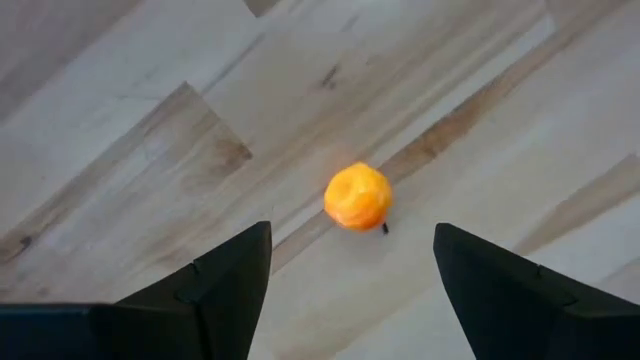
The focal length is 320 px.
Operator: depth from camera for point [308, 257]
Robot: 18.3 centimetres
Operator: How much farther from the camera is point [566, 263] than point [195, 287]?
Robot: 16.2 centimetres
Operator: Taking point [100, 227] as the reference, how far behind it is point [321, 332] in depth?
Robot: 5.5 centimetres
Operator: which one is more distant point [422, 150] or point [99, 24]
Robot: Point [422, 150]
